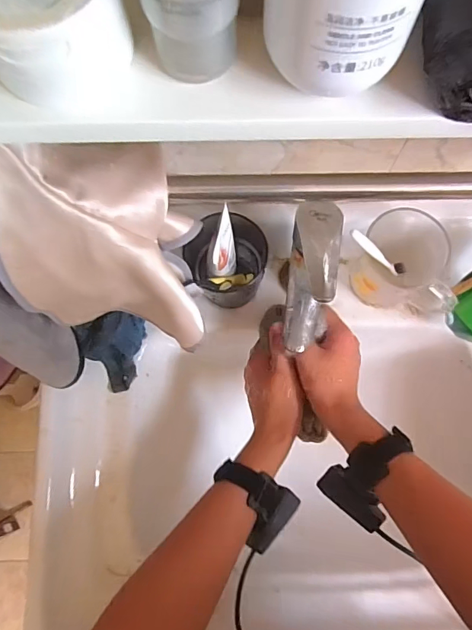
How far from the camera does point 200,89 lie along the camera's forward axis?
0.212 meters

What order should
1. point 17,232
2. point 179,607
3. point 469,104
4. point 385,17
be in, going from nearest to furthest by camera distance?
point 385,17
point 469,104
point 17,232
point 179,607

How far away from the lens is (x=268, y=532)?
44.7cm

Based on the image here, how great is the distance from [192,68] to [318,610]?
511 millimetres

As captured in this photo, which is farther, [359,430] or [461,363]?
[461,363]

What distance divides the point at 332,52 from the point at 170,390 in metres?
0.463

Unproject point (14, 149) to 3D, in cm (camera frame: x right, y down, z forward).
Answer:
(-12.5, -9.4, 25.9)

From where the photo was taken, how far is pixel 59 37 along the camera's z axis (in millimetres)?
173

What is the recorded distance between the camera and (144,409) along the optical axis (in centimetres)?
54.1

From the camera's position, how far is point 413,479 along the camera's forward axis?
37.1 cm

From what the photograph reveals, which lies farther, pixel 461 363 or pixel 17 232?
pixel 461 363

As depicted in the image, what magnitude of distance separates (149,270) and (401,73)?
0.611 feet

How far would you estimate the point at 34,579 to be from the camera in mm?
443

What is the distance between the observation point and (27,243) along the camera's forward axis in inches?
11.34

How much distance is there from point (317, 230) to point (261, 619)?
0.405 metres

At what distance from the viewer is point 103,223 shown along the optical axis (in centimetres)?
27.6

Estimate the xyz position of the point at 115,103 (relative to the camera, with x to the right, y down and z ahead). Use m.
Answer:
(-0.056, -0.100, 0.214)

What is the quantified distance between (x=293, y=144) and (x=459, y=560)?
376mm

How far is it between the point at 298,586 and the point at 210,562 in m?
0.166

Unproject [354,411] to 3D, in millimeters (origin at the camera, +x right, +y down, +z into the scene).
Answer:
(117, 95, 429)

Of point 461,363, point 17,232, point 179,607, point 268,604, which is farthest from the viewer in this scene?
point 461,363

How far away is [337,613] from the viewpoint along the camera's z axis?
0.458 meters

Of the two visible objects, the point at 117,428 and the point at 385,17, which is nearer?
the point at 385,17
